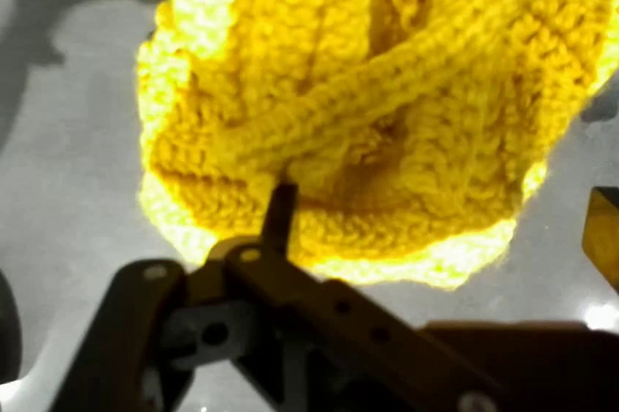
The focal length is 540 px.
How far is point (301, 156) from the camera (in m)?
0.148
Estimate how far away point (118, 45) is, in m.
0.194
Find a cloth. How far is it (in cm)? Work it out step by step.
Location: (331, 76)
Edge pixels: (136, 88), (601, 88)
Size in pixels = 601 - 136 = 465 px
Real size ≈ 13.3 cm
Depth = focal length × real size / size in pixels = 540 × 13.3 / 465 = 15.4 cm
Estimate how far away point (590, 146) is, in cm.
22.6
